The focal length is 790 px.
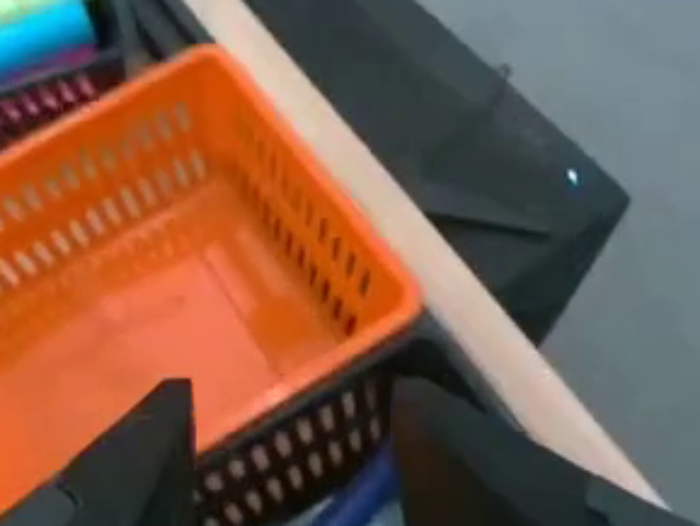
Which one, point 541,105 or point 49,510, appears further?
point 541,105

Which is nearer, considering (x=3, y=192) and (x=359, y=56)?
(x=3, y=192)

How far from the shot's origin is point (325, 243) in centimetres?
23.9

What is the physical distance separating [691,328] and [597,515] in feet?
3.992

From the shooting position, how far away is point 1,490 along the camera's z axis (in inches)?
9.27

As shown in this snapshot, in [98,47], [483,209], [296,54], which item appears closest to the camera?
[98,47]

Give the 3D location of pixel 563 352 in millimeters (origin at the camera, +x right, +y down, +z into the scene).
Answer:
(295, 127, 1177)

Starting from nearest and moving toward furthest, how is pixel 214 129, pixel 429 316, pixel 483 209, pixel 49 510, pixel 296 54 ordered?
pixel 49 510 < pixel 429 316 < pixel 214 129 < pixel 483 209 < pixel 296 54

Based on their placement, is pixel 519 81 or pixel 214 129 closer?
pixel 214 129

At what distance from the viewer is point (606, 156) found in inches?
52.32

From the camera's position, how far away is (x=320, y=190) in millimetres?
227

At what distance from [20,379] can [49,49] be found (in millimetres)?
124

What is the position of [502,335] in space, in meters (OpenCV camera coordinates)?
(0.047, 0.023, 0.262)

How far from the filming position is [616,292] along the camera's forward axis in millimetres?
1221

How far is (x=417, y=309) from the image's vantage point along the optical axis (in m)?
0.207

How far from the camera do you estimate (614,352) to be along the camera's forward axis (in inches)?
46.42

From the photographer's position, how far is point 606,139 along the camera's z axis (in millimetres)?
1343

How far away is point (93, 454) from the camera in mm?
77

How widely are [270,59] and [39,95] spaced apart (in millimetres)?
97

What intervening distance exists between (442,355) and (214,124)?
112 millimetres

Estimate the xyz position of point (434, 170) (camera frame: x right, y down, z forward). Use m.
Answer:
(0.072, -0.082, 0.724)

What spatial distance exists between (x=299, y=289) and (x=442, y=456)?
180 mm

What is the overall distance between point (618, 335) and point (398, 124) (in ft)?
1.976
